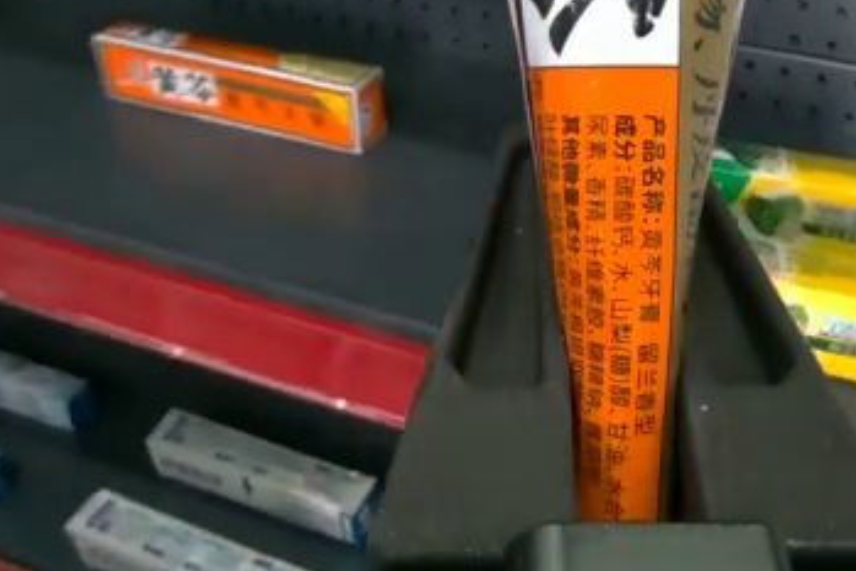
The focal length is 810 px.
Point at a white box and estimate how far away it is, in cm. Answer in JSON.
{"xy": [300, 488], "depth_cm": 70.2}
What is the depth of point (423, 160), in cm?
48.6
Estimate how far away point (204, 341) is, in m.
0.378
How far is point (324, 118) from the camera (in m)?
0.485
